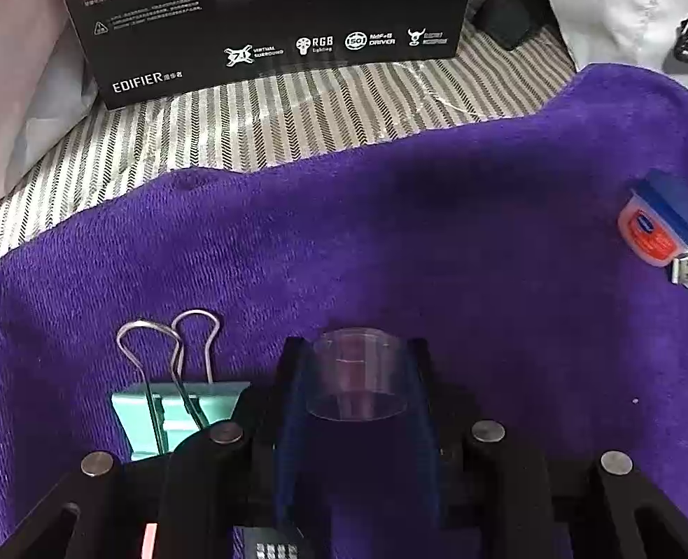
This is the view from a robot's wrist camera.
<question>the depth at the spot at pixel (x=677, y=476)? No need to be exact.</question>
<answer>Approximately 116 mm</answer>
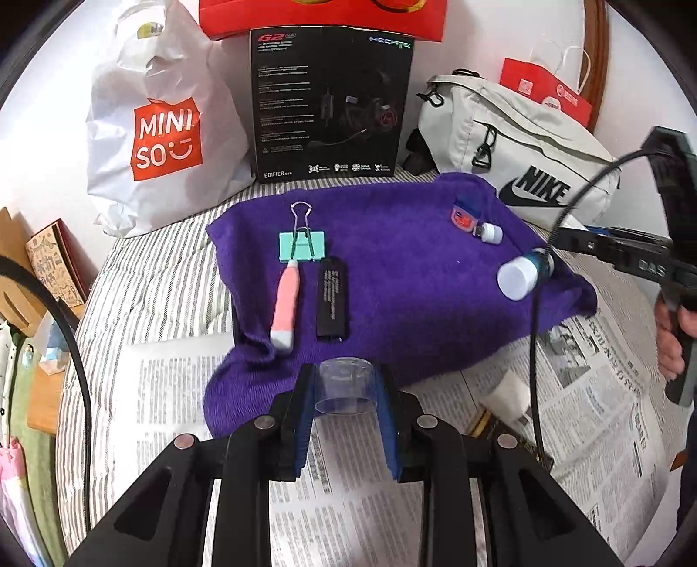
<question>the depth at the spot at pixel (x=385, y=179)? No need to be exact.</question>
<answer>Approximately 383 mm</answer>
